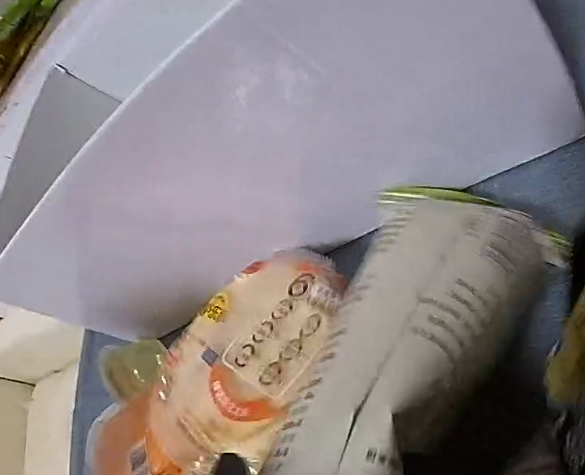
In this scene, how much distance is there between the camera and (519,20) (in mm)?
122

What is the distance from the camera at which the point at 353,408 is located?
4.15 inches

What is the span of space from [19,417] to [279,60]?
1.288 metres

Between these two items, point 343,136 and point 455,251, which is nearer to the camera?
point 455,251

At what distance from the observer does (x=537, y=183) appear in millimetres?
169

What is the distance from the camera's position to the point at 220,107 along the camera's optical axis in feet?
0.484

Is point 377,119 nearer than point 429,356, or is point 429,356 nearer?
point 429,356

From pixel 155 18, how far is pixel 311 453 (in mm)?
318

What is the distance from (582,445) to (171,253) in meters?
0.174

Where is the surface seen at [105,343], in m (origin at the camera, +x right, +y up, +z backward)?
(-0.139, -0.074, -0.346)

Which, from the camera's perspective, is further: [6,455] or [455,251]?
[6,455]

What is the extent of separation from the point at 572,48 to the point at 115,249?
21.4cm

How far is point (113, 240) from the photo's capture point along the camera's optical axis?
0.655 feet

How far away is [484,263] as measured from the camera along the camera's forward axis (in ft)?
0.427

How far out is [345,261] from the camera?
21.5 centimetres

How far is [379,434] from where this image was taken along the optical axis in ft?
0.328

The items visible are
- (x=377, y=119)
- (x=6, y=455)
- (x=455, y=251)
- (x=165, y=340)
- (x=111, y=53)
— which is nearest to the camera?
(x=455, y=251)

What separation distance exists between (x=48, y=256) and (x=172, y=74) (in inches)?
4.44

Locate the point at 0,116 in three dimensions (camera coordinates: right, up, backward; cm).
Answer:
(-32.8, 15.4, -48.8)

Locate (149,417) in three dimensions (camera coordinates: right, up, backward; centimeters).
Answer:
(-6.1, -7.4, -19.4)

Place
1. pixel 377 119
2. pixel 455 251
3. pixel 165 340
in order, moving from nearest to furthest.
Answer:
1. pixel 455 251
2. pixel 377 119
3. pixel 165 340

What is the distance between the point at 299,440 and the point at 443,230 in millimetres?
72

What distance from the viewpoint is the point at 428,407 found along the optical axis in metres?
0.111
